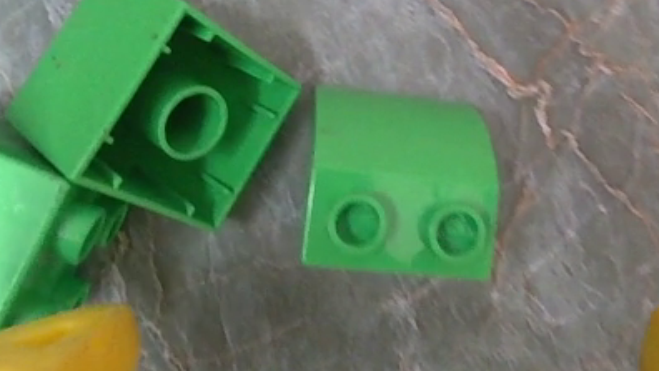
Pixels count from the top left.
If the square green brick located at [152, 98] rolls and bumps the curved green brick located at [401, 187], does the curved green brick located at [401, 187] get pushed right or left as the camera sees it? -> Right
Which sits closer to the frame's left border: the curved green brick located at [401, 187] or the square green brick located at [152, 98]? -> The square green brick
